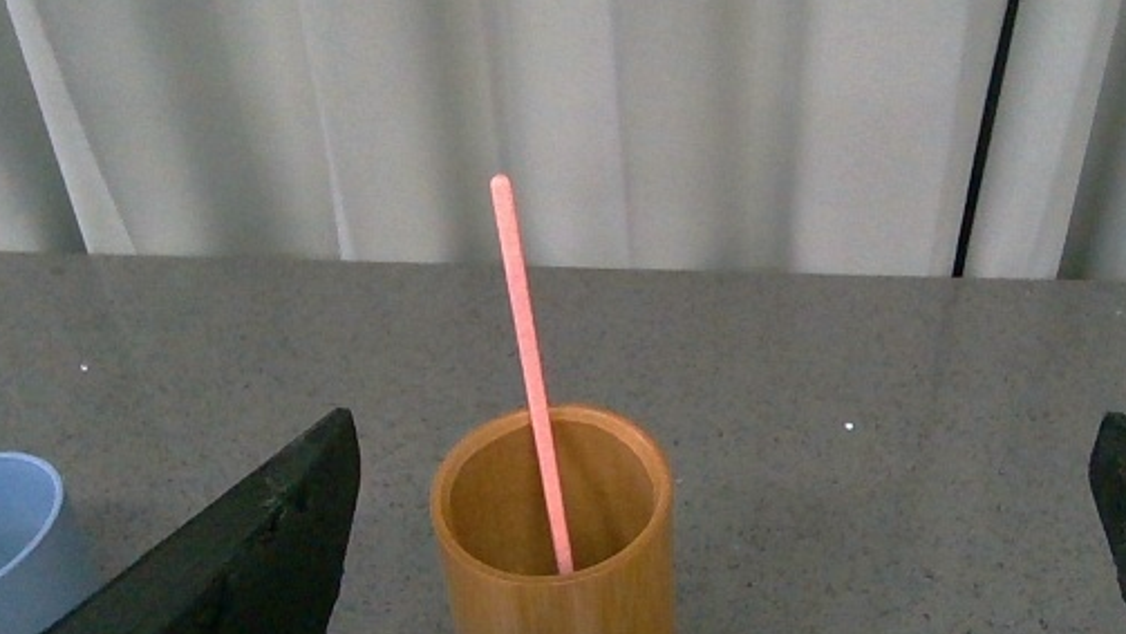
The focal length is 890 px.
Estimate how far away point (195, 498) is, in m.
0.468
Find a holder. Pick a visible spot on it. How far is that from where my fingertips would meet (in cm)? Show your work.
Where the fingertips would meet: at (704, 435), depth ≈ 10.0 cm
Holder: at (556, 605), depth ≈ 26.6 cm
Ahead = object depth - fingertip depth = 26.6 - 10.0 = 16.6 cm
Right of the fingertips ≈ -3.1 cm
Down from the fingertips ≈ 8.9 cm
Straight-line distance = √(ahead² + right² + down²) = √(16.6² + (-3.1)² + 8.9²) = 19.1 cm
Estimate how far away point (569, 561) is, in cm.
32.2
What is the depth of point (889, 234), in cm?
63.1
